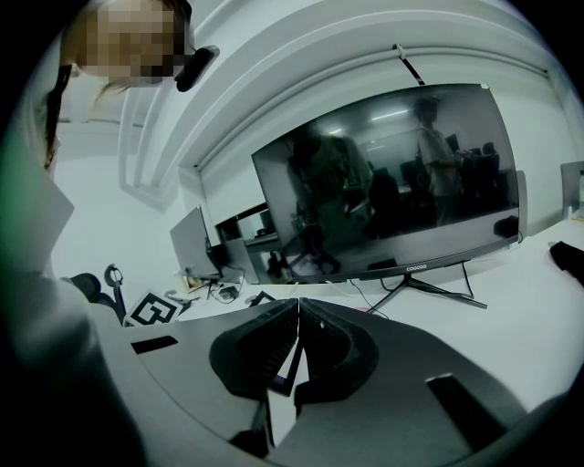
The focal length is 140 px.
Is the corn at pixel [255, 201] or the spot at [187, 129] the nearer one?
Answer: not found
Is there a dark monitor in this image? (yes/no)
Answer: yes
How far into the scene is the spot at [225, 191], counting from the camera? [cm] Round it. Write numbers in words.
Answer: one hundred centimetres
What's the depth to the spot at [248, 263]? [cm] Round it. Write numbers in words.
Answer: sixty-two centimetres
